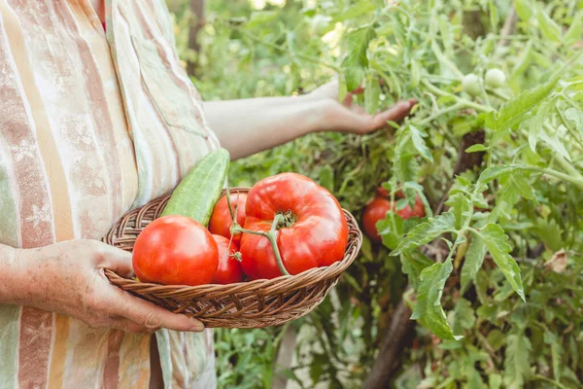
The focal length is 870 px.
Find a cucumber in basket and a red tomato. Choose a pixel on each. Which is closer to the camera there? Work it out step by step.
Cucumber in basket: at (200, 188), depth ≈ 93.4 cm
Red tomato: at (297, 229), depth ≈ 84.0 cm
Compare the depths: 84.0 < 93.4
Closer to the camera: red tomato
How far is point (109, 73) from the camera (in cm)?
92.0
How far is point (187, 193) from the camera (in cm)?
92.5
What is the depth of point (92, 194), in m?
0.859
